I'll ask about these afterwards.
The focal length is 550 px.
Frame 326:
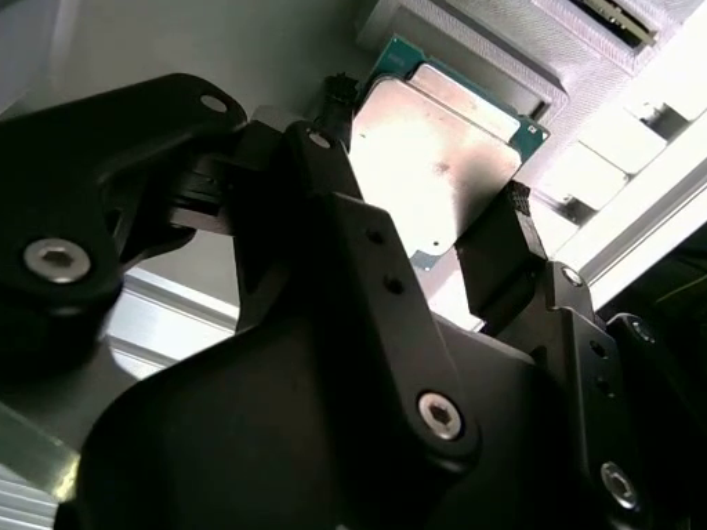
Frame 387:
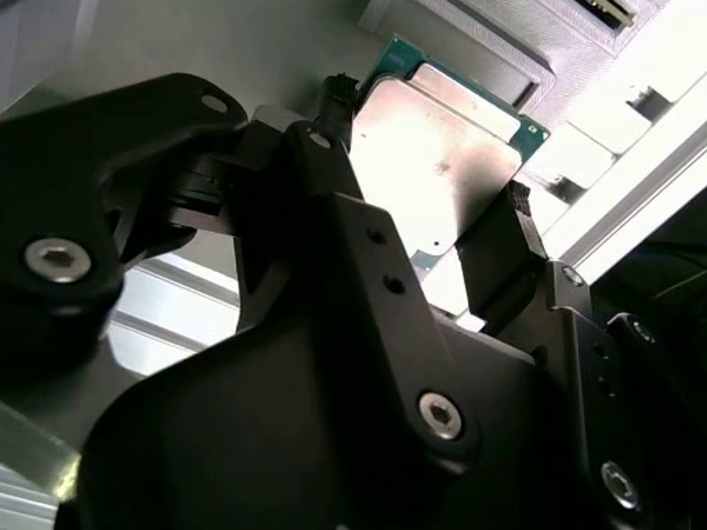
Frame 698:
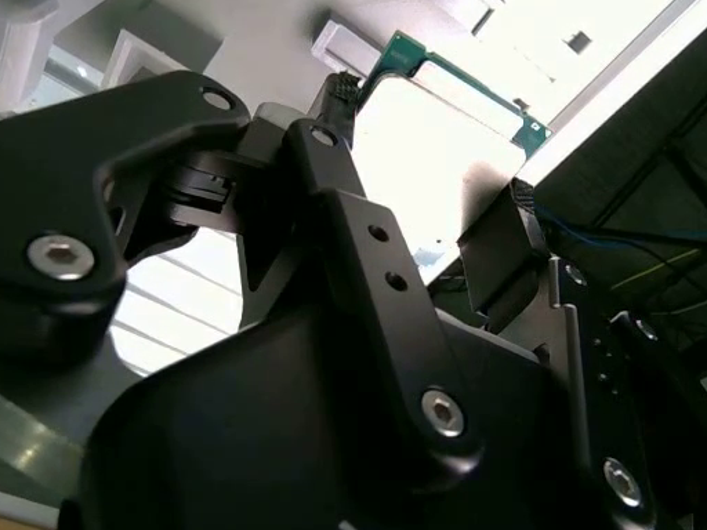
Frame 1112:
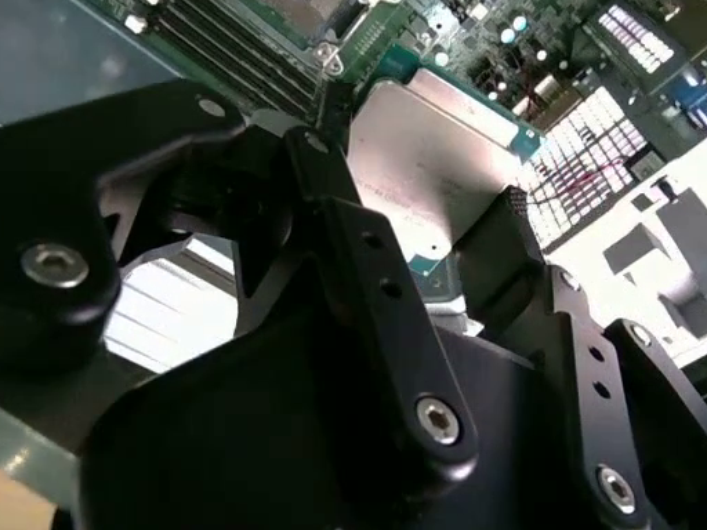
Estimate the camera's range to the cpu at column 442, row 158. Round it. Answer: 6 in
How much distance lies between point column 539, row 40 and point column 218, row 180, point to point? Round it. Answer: 12 in
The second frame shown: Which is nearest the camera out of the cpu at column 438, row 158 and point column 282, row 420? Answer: Point column 282, row 420
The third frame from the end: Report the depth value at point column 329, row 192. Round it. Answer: 4 in
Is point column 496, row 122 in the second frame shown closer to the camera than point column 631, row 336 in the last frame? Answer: No
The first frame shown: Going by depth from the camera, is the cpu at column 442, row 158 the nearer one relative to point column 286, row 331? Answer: No
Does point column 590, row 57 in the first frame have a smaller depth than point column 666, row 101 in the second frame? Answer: Yes
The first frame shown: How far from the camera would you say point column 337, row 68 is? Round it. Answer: 6 in
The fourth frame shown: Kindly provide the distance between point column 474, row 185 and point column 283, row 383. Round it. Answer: 4 in
